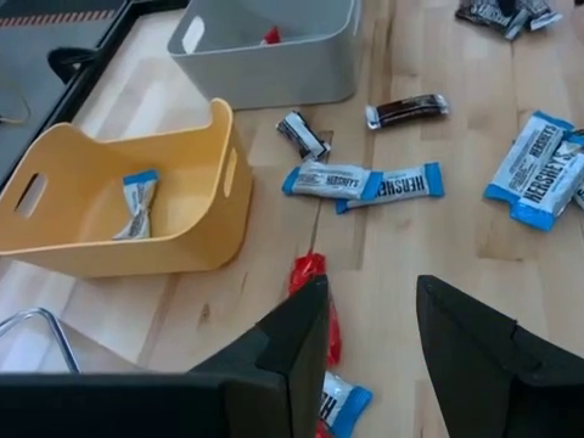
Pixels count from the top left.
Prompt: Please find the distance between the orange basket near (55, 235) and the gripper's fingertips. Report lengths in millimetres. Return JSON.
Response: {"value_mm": 376}

